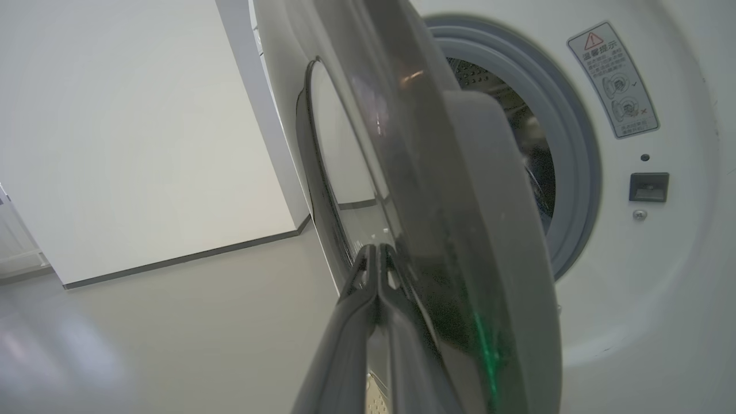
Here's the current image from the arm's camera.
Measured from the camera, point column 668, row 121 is 154 millimeters away.
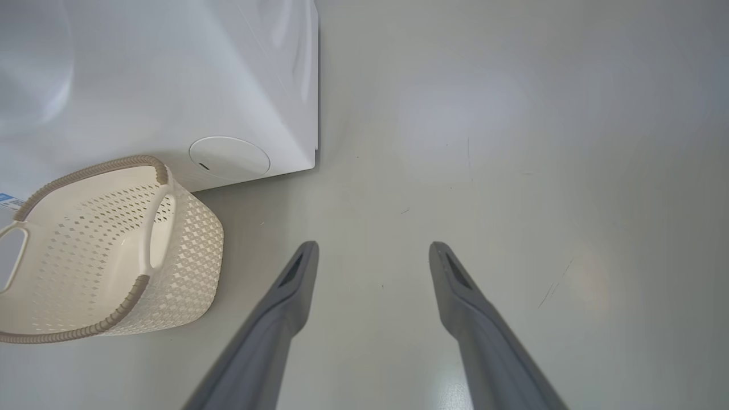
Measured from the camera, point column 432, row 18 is 508 millimeters away.
